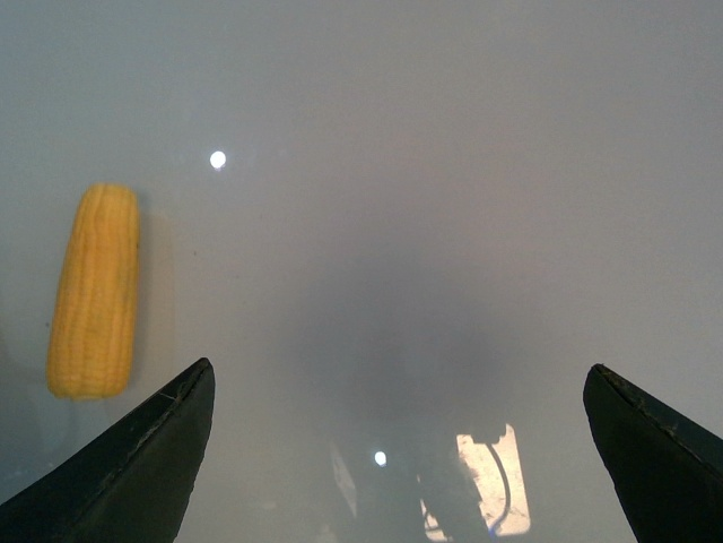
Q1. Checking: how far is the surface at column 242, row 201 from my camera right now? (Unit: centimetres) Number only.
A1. 36.4

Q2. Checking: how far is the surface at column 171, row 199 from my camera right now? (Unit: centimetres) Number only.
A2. 37.0

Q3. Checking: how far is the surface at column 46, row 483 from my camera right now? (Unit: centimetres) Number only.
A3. 6.5

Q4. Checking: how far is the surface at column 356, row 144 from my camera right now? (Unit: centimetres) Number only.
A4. 36.6

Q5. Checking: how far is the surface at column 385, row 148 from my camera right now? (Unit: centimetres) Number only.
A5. 36.2

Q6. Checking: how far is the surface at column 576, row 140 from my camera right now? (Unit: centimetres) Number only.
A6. 34.5

